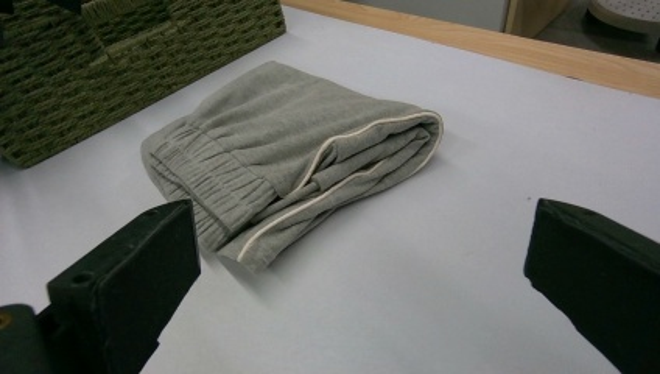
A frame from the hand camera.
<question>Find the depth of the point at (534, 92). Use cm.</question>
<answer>31.1 cm</answer>
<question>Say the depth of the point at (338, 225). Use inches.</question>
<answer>9.7 in</answer>
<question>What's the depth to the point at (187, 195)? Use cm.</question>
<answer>25.9 cm</answer>
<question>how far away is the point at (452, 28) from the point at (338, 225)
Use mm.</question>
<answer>358 mm</answer>
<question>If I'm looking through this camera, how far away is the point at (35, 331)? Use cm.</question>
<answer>5.5 cm</answer>
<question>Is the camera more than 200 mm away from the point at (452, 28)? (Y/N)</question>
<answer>Y</answer>
